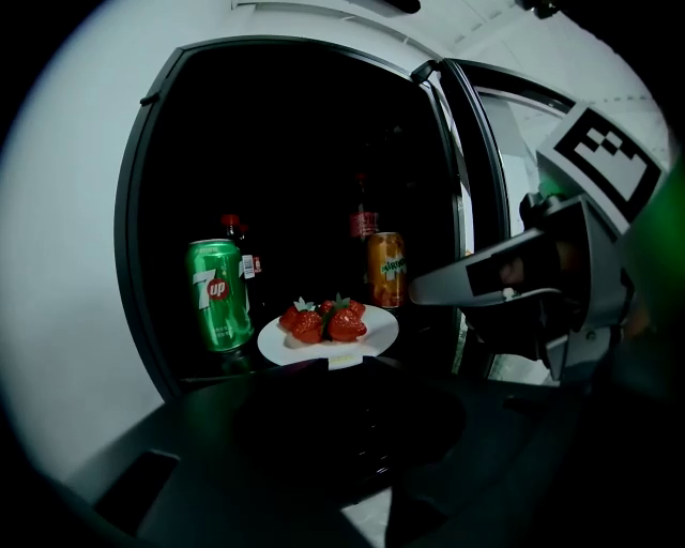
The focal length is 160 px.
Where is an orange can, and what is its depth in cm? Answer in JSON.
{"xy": [384, 269], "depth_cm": 23.6}
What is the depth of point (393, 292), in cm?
23.8
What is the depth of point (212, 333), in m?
0.133
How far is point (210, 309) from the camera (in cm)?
13.1
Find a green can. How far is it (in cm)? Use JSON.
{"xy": [218, 294], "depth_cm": 13.6}
